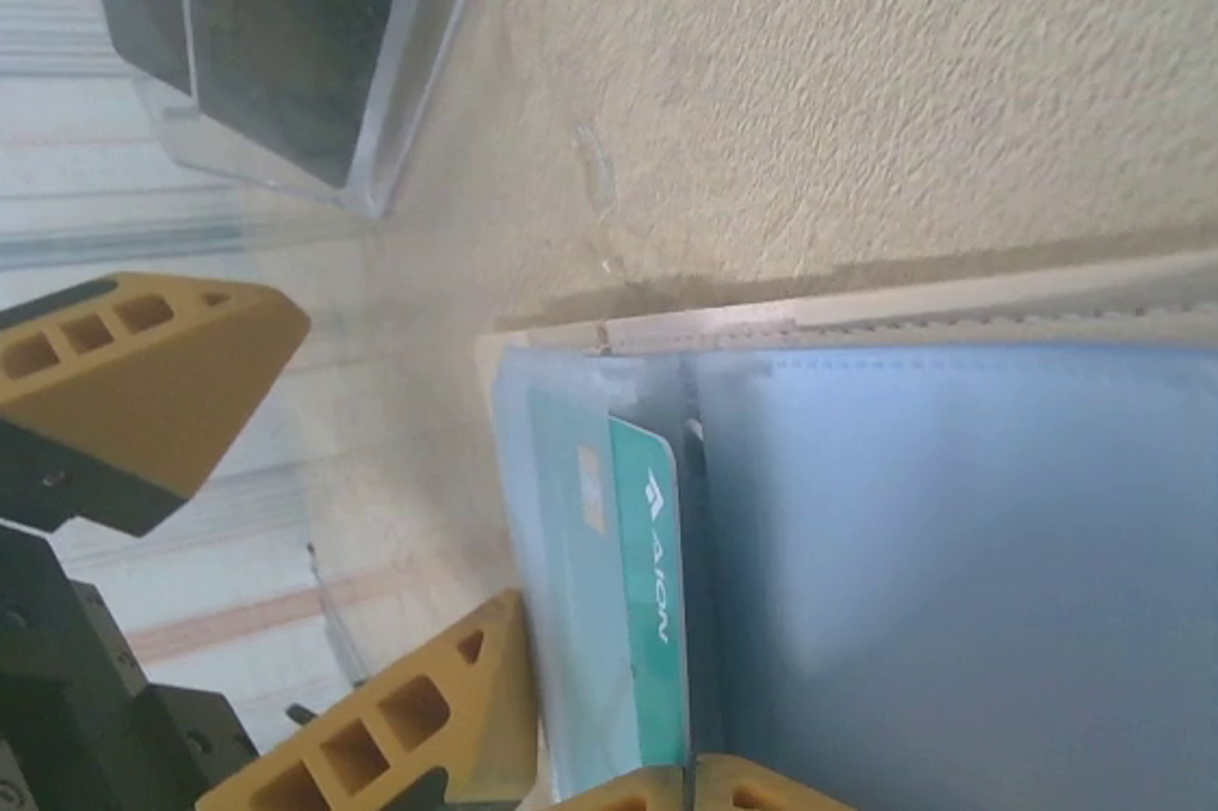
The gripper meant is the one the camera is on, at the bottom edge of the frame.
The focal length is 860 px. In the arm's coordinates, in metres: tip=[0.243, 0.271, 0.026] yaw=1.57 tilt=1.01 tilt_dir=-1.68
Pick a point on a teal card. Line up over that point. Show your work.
Teal card: pixel (651, 608)
Going straight down, the gripper lands at: (790, 760)
Gap right in the image ≈ -0.016 m
Gap up in the image ≈ 0.016 m
Image right, in the arm's axes = (cos(yaw), sin(yaw)) = (cos(1.57), sin(1.57)) = (0.001, 1.000)
Image up, in the arm's axes = (-sin(yaw), cos(yaw)) = (-1.000, 0.001)
Move = gap right × image right + gap up × image up = -0.016 × (0.001, 1.000) + 0.016 × (-1.000, 0.001) = (-0.016, -0.016) m
New position = tip + move = (0.243, 0.271) + (-0.016, -0.016) = (0.227, 0.255) m
Distance to move = √((-0.016)² + (-0.016)²) = 0.023 m
Lined up to begin with (within 0.02 m)? 0.023 ≥ 0.02, so no
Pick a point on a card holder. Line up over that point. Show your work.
Card holder: pixel (976, 629)
Going straight down, the gripper lands at: (790, 760)
Gap right in the image ≈ 0.023 m
Gap up in the image ≈ 0.030 m
Image right, in the arm's axes = (cos(yaw), sin(yaw)) = (cos(1.57), sin(1.57)) = (0.001, 1.000)
Image up, in the arm's axes = (-sin(yaw), cos(yaw)) = (-1.000, 0.001)
Move = gap right × image right + gap up × image up = 0.023 × (0.001, 1.000) + 0.030 × (-1.000, 0.001) = (-0.030, 0.023) m
New position = tip + move = (0.243, 0.271) + (-0.030, 0.023) = (0.213, 0.294) m
Distance to move = √((-0.030)² + 0.023²) = 0.038 m
Lined up to begin with (within 0.02 m)? 0.038 ≥ 0.02, so no
